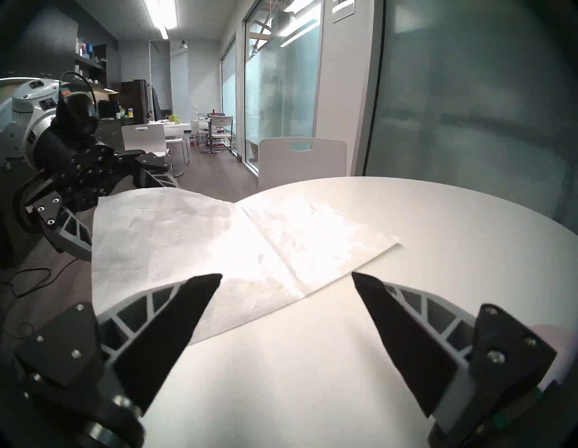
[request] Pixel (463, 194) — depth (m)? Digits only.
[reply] 0.525
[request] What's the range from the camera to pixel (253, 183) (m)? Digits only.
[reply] 3.145
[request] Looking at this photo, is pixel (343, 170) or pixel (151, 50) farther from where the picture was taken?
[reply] pixel (151, 50)
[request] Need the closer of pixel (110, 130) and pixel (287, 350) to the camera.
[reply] pixel (287, 350)
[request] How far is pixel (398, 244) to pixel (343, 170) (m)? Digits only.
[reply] 0.896
